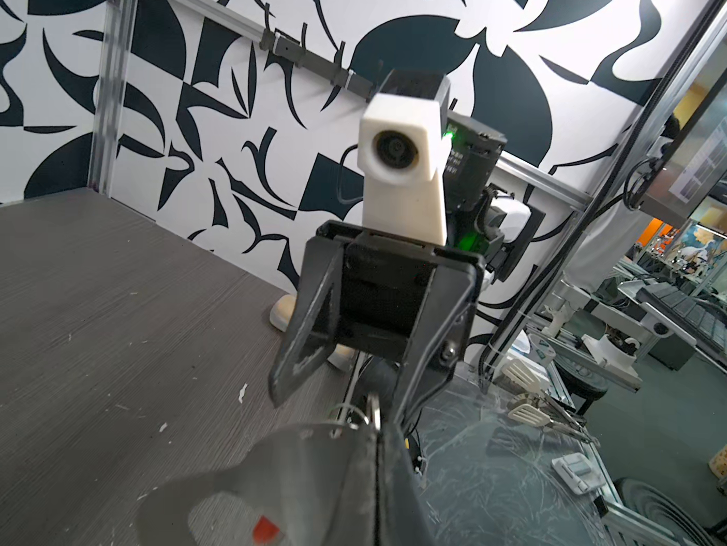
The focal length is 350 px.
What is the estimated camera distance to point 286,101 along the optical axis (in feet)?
2.355

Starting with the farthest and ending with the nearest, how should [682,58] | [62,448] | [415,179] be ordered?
[682,58] → [62,448] → [415,179]

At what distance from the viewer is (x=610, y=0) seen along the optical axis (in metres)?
0.552

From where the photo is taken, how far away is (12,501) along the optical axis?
0.360 metres

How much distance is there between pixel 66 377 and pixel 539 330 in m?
1.201

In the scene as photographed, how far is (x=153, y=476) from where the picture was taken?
42.1 cm

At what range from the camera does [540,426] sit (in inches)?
29.90

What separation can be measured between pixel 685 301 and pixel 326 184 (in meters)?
0.730

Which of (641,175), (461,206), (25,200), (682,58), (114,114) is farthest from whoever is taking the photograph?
(114,114)

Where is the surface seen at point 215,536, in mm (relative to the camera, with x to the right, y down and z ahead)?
(-159, 264, 401)

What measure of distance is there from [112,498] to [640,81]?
0.955 meters

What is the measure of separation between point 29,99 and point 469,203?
0.837 m

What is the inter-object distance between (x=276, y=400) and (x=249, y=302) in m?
0.601

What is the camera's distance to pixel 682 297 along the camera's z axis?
0.653 m

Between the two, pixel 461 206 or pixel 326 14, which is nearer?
pixel 461 206

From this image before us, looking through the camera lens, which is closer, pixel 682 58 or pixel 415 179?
pixel 415 179

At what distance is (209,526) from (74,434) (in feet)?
0.601

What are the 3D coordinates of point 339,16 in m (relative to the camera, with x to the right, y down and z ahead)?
(-0.046, -0.460, 0.638)

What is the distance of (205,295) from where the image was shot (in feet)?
2.255

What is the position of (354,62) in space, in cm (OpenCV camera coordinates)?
(-1.7, -38.9, 66.2)

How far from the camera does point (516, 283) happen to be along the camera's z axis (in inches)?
30.52

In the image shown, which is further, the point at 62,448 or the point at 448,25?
the point at 448,25

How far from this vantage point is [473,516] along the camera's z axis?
0.540m
